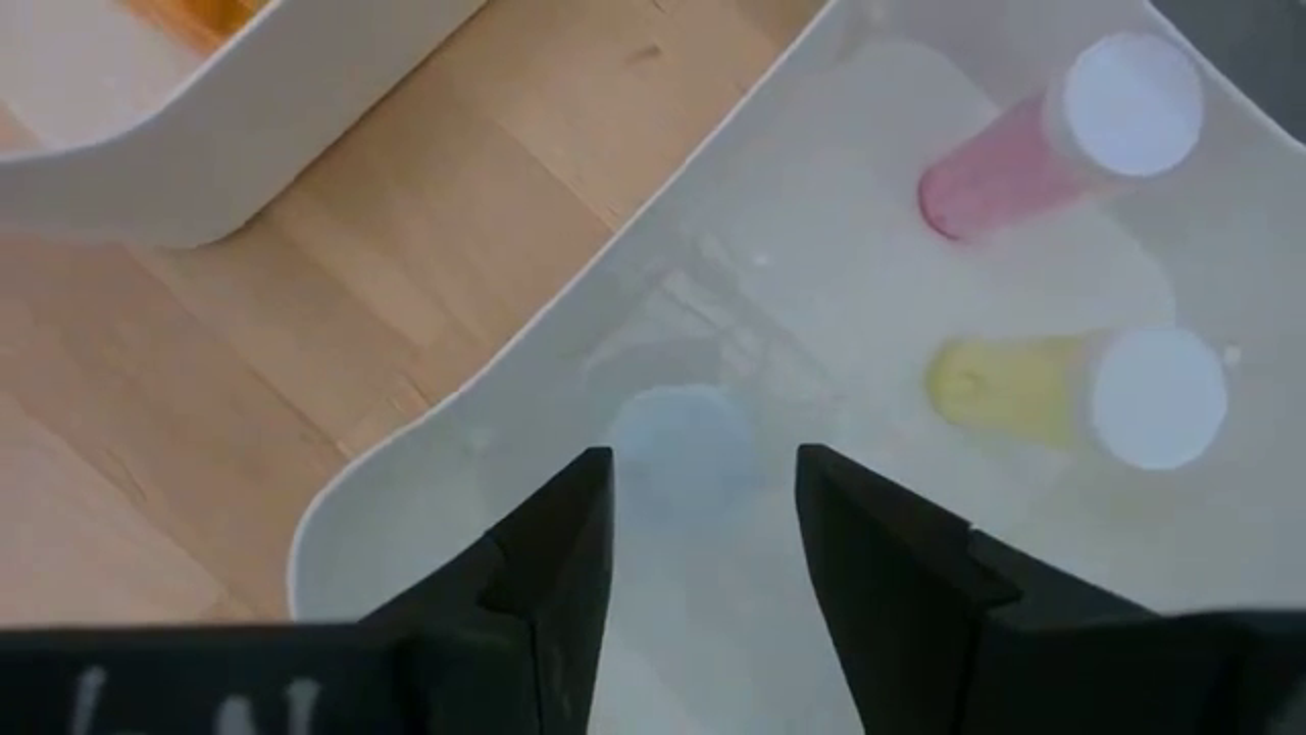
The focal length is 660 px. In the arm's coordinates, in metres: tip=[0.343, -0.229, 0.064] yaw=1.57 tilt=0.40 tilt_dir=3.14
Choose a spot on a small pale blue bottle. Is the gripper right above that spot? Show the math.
Small pale blue bottle: pixel (684, 454)
Where the gripper would land: (694, 450)
Offset right in the image ≈ -0.002 m
Offset up in the image ≈ -0.001 m
Image right, in the arm's axes = (cos(yaw), sin(yaw)) = (cos(1.57), sin(1.57)) = (0.001, 1.000)
Image up, in the arm's axes = (-sin(yaw), cos(yaw)) = (-1.000, 0.001)
Move = offset right × image right + offset up × image up = -0.002 × (0.001, 1.000) + (-0.001) × (-1.000, 0.001) = (0.001, -0.002) m
Goal = tip + move = (0.343, -0.229) + (0.001, -0.002) = (0.344, -0.231) m
Length of the move = √(0.001² + (-0.002)²) = 0.002 m
Lined up (within 0.02 m)? 0.002 < 0.02, so yes
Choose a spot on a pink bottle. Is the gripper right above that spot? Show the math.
Pink bottle: pixel (1013, 174)
Where the gripper would land: (694, 450)
Offset right in the image ≈ 0.063 m
Offset up in the image ≈ 0.060 m
Image right, in the arm's axes = (cos(yaw), sin(yaw)) = (cos(1.57), sin(1.57)) = (0.001, 1.000)
Image up, in the arm's axes = (-sin(yaw), cos(yaw)) = (-1.000, 0.001)
Move = offset right × image right + offset up × image up = 0.063 × (0.001, 1.000) + 0.060 × (-1.000, 0.001) = (-0.060, 0.063) m
Goal = tip + move = (0.343, -0.229) + (-0.060, 0.063) = (0.283, -0.166) m
Length of the move = √((-0.060)² + 0.063²) = 0.087 m
Lined up (within 0.02 m)? 0.087 ≥ 0.02, so no
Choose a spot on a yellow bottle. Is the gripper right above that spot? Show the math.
Yellow bottle: pixel (1021, 388)
Where the gripper would land: (694, 450)
Offset right in the image ≈ 0.067 m
Offset up in the image ≈ 0.016 m
Image right, in the arm's axes = (cos(yaw), sin(yaw)) = (cos(1.57), sin(1.57)) = (0.001, 1.000)
Image up, in the arm's axes = (-sin(yaw), cos(yaw)) = (-1.000, 0.001)
Move = offset right × image right + offset up × image up = 0.067 × (0.001, 1.000) + 0.016 × (-1.000, 0.001) = (-0.016, 0.067) m
Goal = tip + move = (0.343, -0.229) + (-0.016, 0.067) = (0.327, -0.162) m
Length of the move = √((-0.016)² + 0.067²) = 0.069 m
Lined up (within 0.02 m)? 0.069 ≥ 0.02, so no
